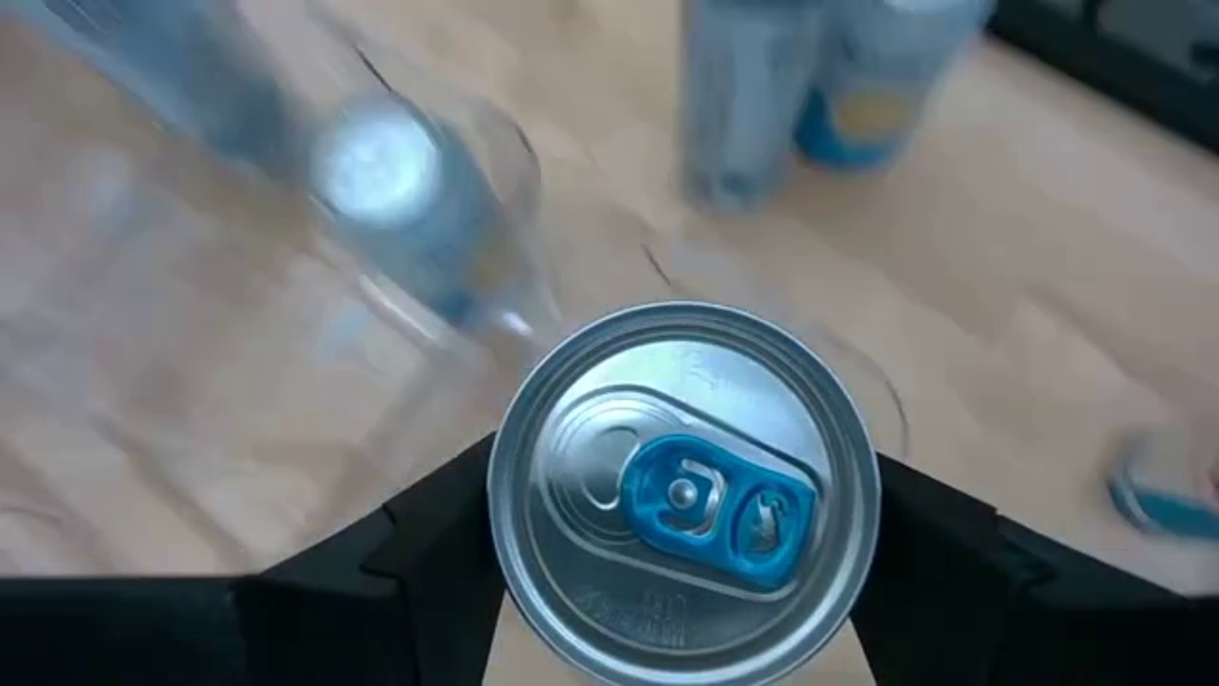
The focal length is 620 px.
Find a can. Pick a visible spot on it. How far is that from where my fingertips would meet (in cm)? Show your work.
Where the fingertips would meet: at (675, 450), depth ≈ 10.9 cm
Can: at (682, 477), depth ≈ 7.6 cm
Ahead = object depth - fingertip depth = 7.6 - 10.9 = -3.3 cm
Right of the fingertips ≈ -0.2 cm
Down from the fingertips ≈ -0.2 cm
Straight-line distance = sqrt(ahead^2 + right^2 + down^2) = sqrt((-3.3)^2 + (-0.2)^2 + (-0.2)^2) = 3.3 cm
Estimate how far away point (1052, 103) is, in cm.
34.8
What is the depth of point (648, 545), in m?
0.075
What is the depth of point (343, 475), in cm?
33.2
